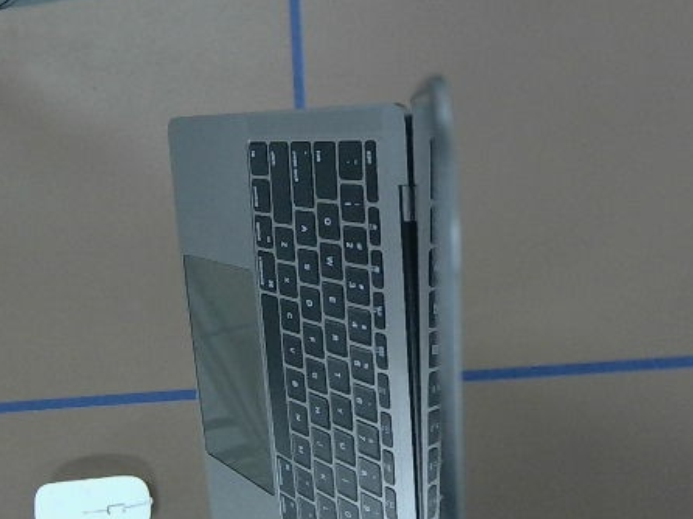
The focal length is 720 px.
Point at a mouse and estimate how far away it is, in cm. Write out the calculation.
Location: (94, 510)
Edge pixels: (34, 516), (153, 506)
Size in pixels = √((153 − 34)² + (516 − 506)²) = 119 px
True size ≈ 9.8 cm
Depth = focal length × true size / size in pixels = 720 × 9.8 / 119 = 59.3 cm
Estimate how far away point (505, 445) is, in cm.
55.1
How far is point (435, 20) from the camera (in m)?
0.575
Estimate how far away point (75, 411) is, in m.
0.602
